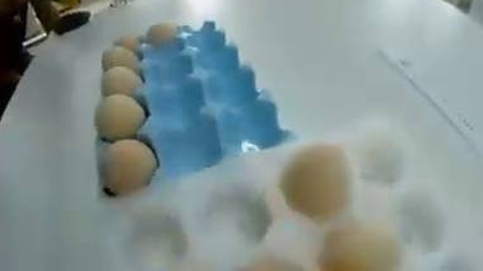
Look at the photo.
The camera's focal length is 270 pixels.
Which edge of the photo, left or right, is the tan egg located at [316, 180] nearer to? right
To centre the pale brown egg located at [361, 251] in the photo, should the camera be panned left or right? right
